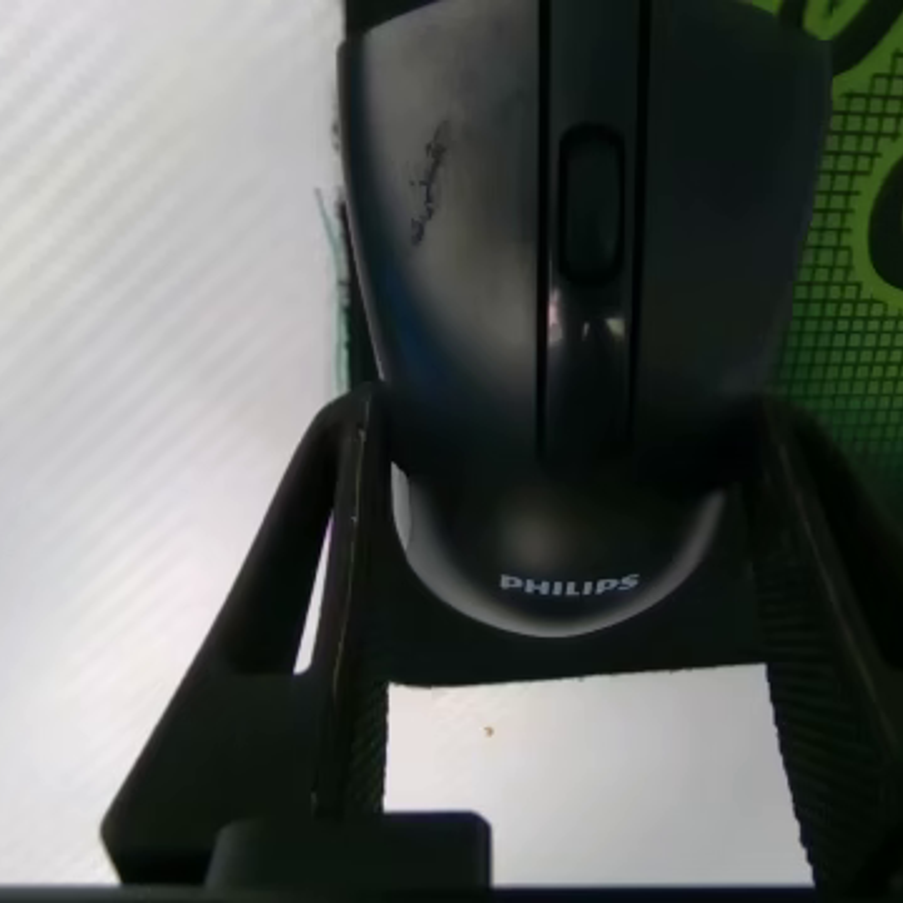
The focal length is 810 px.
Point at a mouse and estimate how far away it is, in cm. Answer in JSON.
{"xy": [580, 136], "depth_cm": 9.1}
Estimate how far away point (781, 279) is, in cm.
10.6
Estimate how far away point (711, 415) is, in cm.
11.0
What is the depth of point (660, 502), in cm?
11.3
